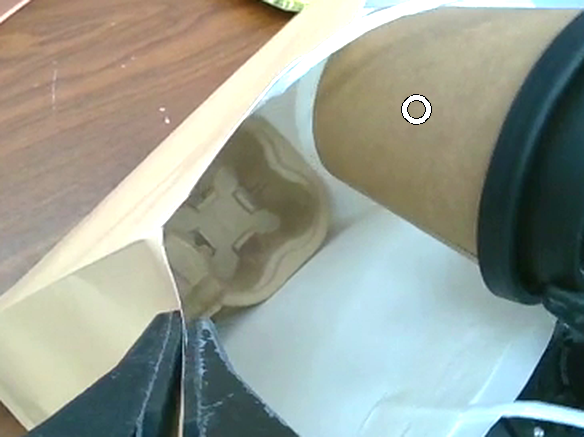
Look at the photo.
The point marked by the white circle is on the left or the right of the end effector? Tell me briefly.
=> Right.
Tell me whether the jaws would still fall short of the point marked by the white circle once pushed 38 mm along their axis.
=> Yes.
